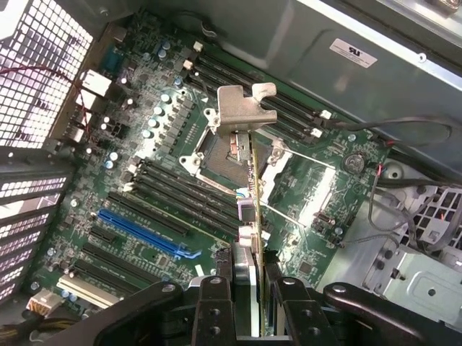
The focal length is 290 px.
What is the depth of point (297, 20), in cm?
18.5
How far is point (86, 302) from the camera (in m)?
0.298
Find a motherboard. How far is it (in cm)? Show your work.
Location: (148, 213)
Endpoints: (66, 135), (323, 272)
Size in the image = √((323 - 66)² + (272 - 135)²) = 291 px
Actual size ≈ 30.1 cm
Distance from the camera = focal length × actual size / size in the image = 290 × 30.1 / 291 = 30.0 cm
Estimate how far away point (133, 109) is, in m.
0.293
